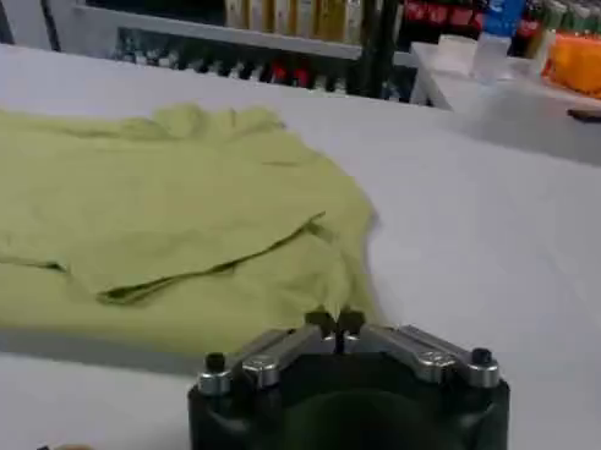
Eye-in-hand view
Operator: Estimate the true distance between the spot at pixel column 53, row 122 and the spot at pixel column 167, row 283. In mm, please.
Robot: That's roughly 268mm.
Operator: Estimate how far from the lens the spot at pixel column 53, row 122 is. In mm, please.
Robot: It's 417mm away.
Operator: what depth is the spot at pixel column 167, row 283 at
In mm, please.
Robot: About 260mm from the camera.
